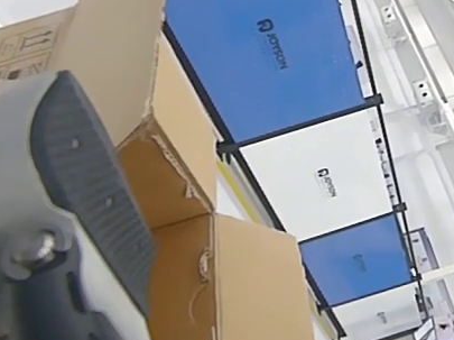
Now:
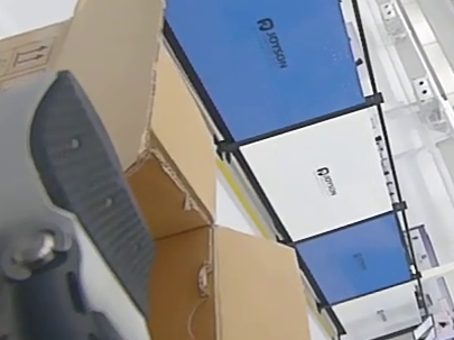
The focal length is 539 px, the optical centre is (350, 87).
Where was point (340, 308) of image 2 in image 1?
[340, 309]
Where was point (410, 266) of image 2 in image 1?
[411, 268]
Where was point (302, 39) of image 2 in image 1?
[302, 40]
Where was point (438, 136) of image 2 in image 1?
[439, 139]
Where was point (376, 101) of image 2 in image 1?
[375, 102]
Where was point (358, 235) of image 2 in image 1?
[358, 236]
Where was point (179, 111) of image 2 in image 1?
[180, 107]
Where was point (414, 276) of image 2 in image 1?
[414, 278]
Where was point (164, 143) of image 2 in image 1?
[165, 129]
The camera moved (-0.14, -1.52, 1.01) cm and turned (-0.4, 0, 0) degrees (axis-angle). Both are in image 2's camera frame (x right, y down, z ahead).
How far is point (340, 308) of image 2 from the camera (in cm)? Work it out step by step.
Match in image 1: (340, 309)
Lens distortion: small
Corrected for the turn = (340, 309) rotated by (0.4, 0, 0) degrees = (340, 305)
Disparity in y = 305 - 308 = -3 px, too small to triangulate
Depth by eye ≈ 582.7 cm
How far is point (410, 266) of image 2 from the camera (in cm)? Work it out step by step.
Match in image 1: (411, 268)
Lens distortion: small
Corrected for the turn = (411, 268) rotated by (0.4, 0, 0) degrees = (411, 264)
Disparity in y = 264 - 266 = -2 px, too small to triangulate
Depth by eye ≈ 547.3 cm
